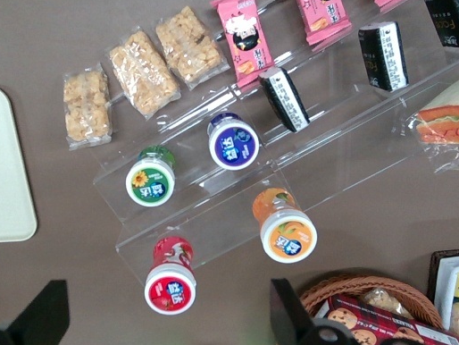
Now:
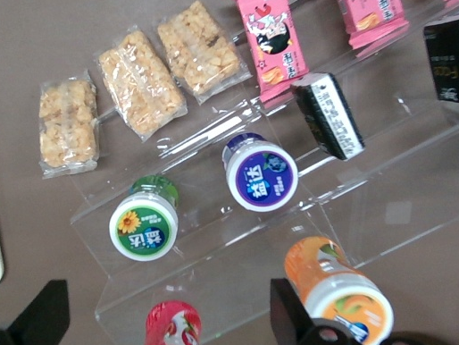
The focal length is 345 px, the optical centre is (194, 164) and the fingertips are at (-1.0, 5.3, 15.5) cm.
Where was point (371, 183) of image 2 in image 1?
[317, 148]
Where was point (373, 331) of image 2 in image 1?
[304, 245]
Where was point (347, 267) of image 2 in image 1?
[293, 207]
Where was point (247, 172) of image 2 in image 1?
[223, 142]
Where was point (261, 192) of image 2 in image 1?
[233, 156]
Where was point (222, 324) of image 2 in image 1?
[208, 253]
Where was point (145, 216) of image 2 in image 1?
[151, 174]
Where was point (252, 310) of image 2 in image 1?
[230, 242]
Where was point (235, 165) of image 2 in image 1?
[214, 137]
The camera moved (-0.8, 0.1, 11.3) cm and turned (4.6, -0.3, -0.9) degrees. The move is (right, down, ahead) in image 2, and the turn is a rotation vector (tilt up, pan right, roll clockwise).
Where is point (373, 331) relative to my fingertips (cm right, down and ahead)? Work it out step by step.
Match in image 1: (304, 245)
Lens distortion: small
Without the rotation = (304, 245) rotated by (-4.6, 0.3, 0.9) degrees = (307, 277)
Shift in x = 307 - 373 = -66 px
Pixels from centre = 307 - 194 = 113 px
Depth = (focal length * move right - pixels from centre * move ahead) / shift = (345 * (-0.8) - 113 * 11.3) / (-66) = (-276 - 1276.9) / (-66) = -1552.9 / (-66) = 23.5 cm
Right of the camera: about 12.3 cm
Down from the camera: about 11.6 cm
From the fingertips = (right, down, depth) - fingertips = (12.3, 11.6, 23.5) - (-1.0, 5.3, 15.5) = (13.3, 6.3, 8.0) cm
Is that point where the fingertips would close? no
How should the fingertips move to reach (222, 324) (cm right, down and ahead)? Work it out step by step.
Match in image 1: (208, 253)
Lens distortion: small
Without the rotation = (208, 253) rotated by (-4.6, 0.3, 0.9) degrees = (209, 283)
Shift in y = 283 - 324 = -41 px
Pixels from centre = 283 - 164 = 119 px
Depth = (focal length * move down - pixels from centre * move ahead) / shift = (345 * 0.1 - 119 * 11.3) / (-41) = (34.5 - 1344.7) / (-41) = -1310.2 / (-41) = 32.0 cm
Right of the camera: about 2.7 cm
Down from the camera: about 15.0 cm
From the fingertips = (right, down, depth) - fingertips = (2.7, 15.0, 32.0) - (-1.0, 5.3, 15.5) = (3.7, 9.7, 16.5) cm
Is that point where the fingertips would close? no
